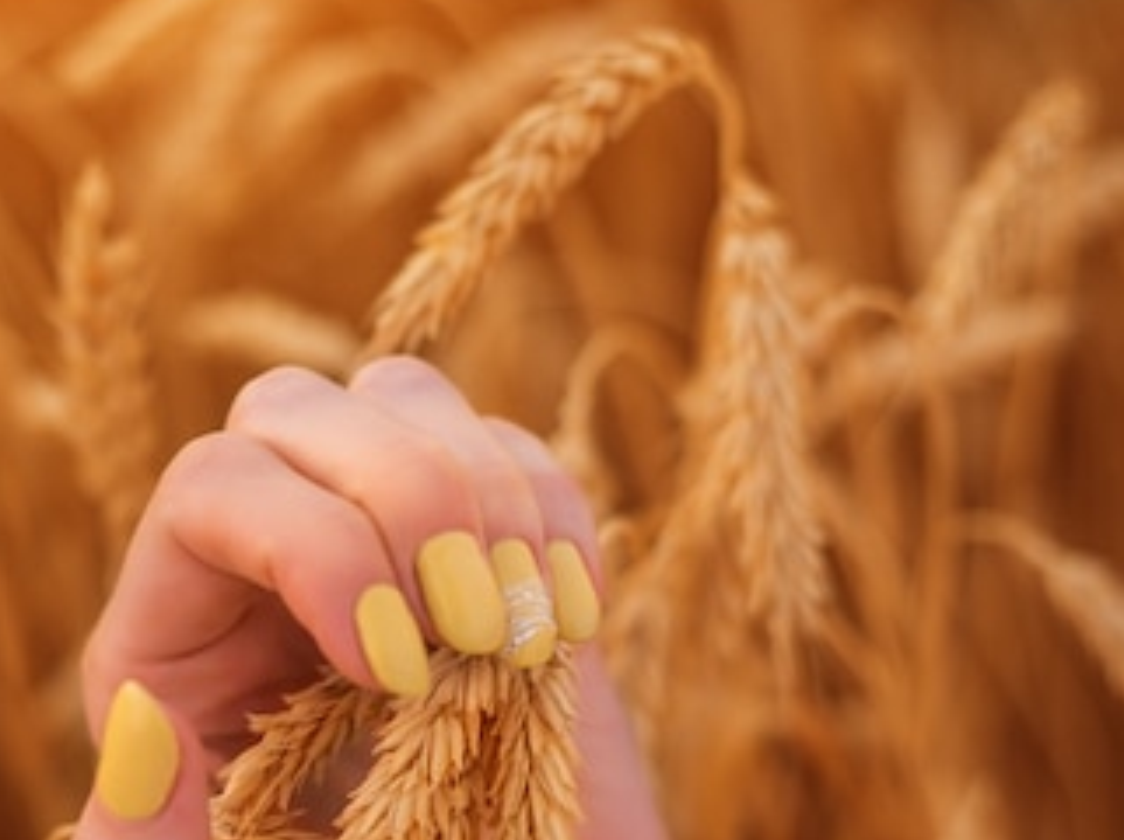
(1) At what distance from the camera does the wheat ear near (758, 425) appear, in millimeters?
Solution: Roughly 419 millimeters.
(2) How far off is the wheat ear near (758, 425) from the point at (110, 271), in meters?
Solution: Estimated: 0.108 meters.
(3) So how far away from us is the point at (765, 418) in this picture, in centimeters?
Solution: About 41.9 centimeters.
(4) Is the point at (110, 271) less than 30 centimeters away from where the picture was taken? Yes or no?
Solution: No
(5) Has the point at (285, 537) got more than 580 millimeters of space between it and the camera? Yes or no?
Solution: No
